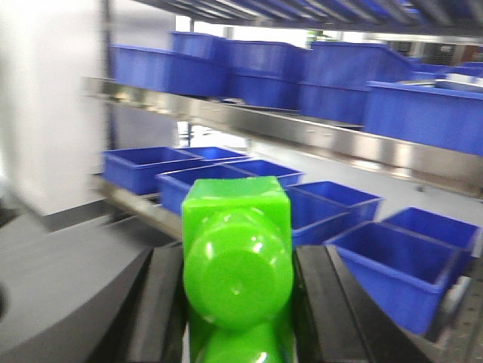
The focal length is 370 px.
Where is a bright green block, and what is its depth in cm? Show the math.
Position in the image: (238, 256)
Edges: (183, 271), (293, 269)
Apparent size = √((293 - 183)² + (271 - 269)²) = 110 px
True size ≈ 2.8 cm
Depth = focal length × true size / apparent size = 370 × 2.8 / 110 = 9.4 cm
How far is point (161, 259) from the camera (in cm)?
10.8
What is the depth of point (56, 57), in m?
1.91
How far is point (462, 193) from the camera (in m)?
0.94
